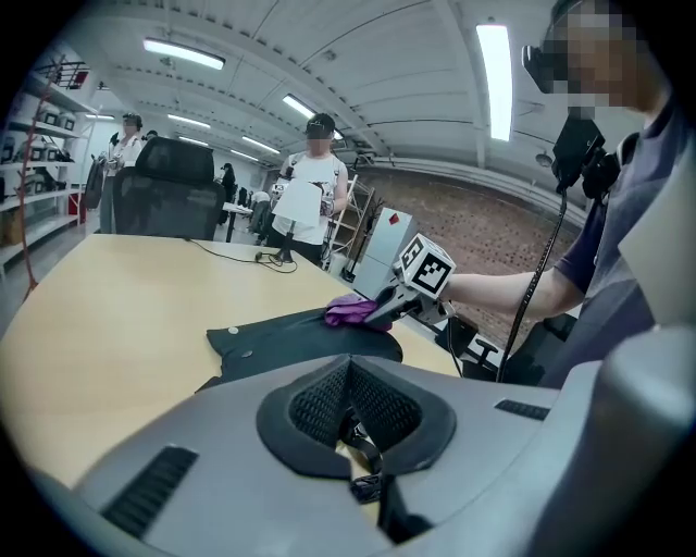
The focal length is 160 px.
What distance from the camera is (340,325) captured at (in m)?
0.34

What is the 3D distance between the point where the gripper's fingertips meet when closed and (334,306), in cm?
23.8

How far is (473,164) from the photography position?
2130 mm

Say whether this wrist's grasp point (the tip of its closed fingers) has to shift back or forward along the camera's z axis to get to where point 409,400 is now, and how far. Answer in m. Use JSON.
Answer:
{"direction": "back", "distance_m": 0.050}

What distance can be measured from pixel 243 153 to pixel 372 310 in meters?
6.85

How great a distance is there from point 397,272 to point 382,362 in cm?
22.8

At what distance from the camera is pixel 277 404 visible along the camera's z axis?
5.5 centimetres

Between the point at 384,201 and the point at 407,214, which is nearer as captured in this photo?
the point at 407,214

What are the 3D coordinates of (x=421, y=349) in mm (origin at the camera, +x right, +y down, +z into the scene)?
(224, 224, 455)

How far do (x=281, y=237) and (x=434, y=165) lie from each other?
112.70 inches

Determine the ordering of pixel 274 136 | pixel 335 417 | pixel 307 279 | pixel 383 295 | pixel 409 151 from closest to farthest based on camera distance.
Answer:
pixel 335 417, pixel 383 295, pixel 307 279, pixel 409 151, pixel 274 136

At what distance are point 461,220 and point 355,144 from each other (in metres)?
2.78

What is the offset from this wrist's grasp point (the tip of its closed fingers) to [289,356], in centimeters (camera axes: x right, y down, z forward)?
(-9.7, 6.8, 11.8)

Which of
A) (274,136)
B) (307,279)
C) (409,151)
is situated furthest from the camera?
(274,136)

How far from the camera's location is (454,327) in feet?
6.54

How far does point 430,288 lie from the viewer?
0.25m

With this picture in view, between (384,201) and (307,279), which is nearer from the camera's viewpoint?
(307,279)

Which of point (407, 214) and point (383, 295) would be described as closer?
point (383, 295)

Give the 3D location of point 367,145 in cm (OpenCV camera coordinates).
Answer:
(40.6, -285.8, 299.9)

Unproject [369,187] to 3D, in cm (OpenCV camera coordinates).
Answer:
(47.2, -201.6, 343.3)

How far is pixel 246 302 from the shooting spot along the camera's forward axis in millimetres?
361

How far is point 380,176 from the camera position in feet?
10.72

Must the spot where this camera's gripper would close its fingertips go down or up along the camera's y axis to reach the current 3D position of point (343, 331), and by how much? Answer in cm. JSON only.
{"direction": "down", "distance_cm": 5.8}

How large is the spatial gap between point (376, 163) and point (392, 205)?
38.73 inches

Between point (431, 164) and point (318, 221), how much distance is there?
2827 mm

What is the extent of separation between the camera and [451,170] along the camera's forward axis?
7.147 ft

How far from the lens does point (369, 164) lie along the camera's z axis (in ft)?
10.61
